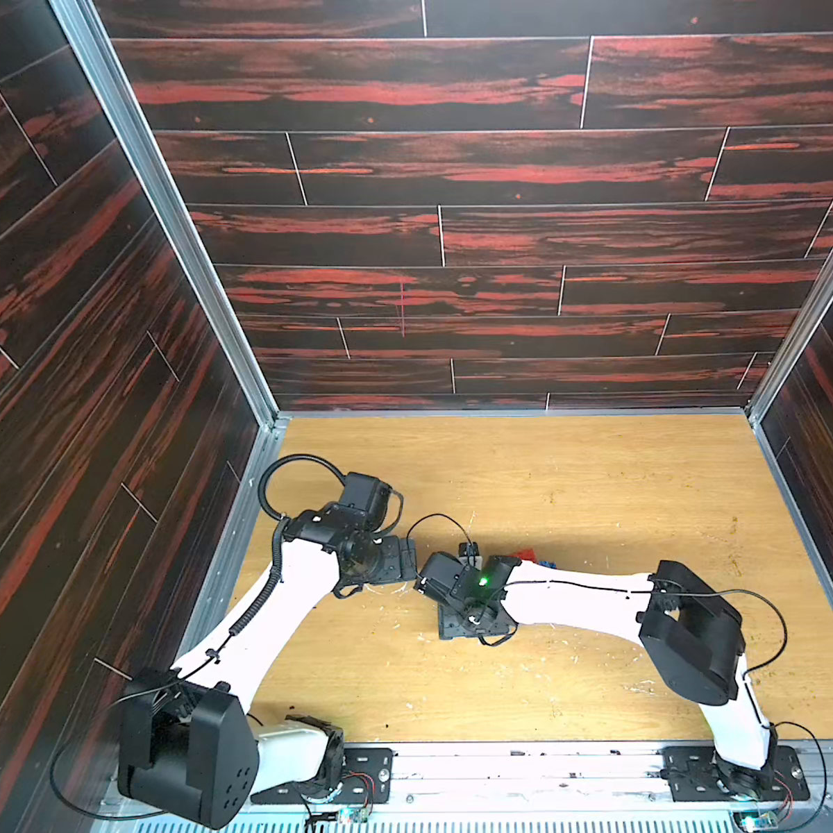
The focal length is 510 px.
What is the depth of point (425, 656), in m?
0.869
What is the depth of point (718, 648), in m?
0.511
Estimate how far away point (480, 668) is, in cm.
86.0
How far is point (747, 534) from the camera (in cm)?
101.7
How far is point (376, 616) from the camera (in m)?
0.917
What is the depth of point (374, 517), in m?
0.675
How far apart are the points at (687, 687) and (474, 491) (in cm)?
65.0
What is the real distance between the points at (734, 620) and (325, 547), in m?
0.441
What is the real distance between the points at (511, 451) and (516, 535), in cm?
21.1
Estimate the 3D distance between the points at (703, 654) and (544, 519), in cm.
57.7
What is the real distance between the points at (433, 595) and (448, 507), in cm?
38.5
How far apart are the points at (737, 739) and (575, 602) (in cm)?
26.8
